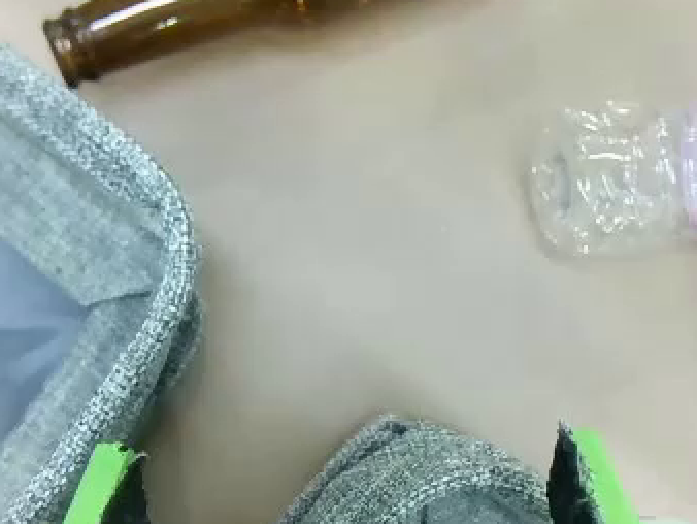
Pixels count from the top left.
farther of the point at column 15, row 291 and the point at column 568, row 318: The point at column 568, row 318
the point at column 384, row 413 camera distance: 26.5 cm
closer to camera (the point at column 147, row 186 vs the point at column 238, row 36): The point at column 147, row 186
